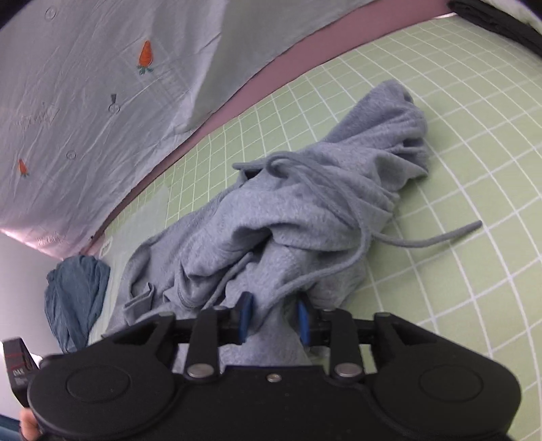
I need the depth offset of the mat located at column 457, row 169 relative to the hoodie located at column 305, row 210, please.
Roughly 6.9 centimeters.
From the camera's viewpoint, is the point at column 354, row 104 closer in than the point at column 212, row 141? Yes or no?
Yes.
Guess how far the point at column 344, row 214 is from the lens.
Roughly 12.8 centimeters.
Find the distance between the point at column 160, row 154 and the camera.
Roughly 50.3 centimeters.
